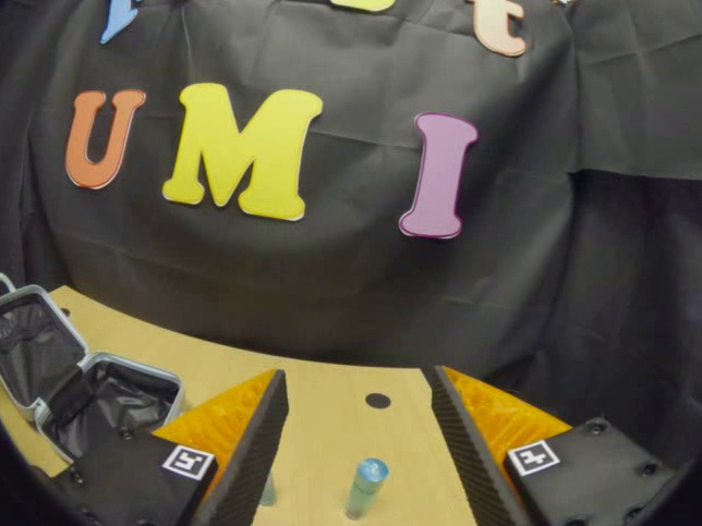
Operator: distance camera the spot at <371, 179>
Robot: Approx. 797mm
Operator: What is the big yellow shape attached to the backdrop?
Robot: A letter M
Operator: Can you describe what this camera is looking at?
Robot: A gripper with two dark, ridged fingers backed by orange pieces reaches over a light wooden table. Small bluish-green cylindrical items stand near the fingers, and an open case with a dark lining sits on the left. Behind the table hangs a black cloth decorated with colourful letters.
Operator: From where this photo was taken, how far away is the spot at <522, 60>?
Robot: Approx. 783mm
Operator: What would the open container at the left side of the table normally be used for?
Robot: It is normally used for storing and carrying things.
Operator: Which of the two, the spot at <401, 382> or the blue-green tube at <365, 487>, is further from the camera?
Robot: The spot at <401, 382>
